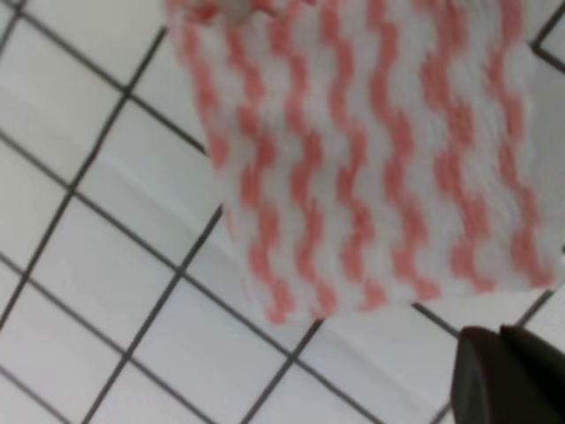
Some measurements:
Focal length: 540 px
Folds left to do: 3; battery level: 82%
Camera-to-surface at (402, 374) range? Reply in plain English.
Measured from the camera, the surface at (402, 374) is 18.8 cm away.
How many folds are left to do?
3 folds
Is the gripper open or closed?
Can't tell from this view
Compare the surface at (424, 109) with the surface at (227, 355): which one is closer to the camera? Reply in plain English.
Of the two, the surface at (424, 109) and the surface at (227, 355), the one nearest the camera is the surface at (424, 109).
how far away is the surface at (252, 357) from the camera in this shot
Reply in plain English.
The surface at (252, 357) lies at roughly 20.2 cm from the camera.
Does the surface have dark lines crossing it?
Yes, it does
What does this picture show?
A blurry view of a white cloth with wavy red stripes lying on a white surface with a grid of dark lines, with a dark object at the lower right edge.
What is the depth value of the towel near (371, 150)? Reply in plain English.
The photo places the towel near (371, 150) at a depth of 18.0 cm.
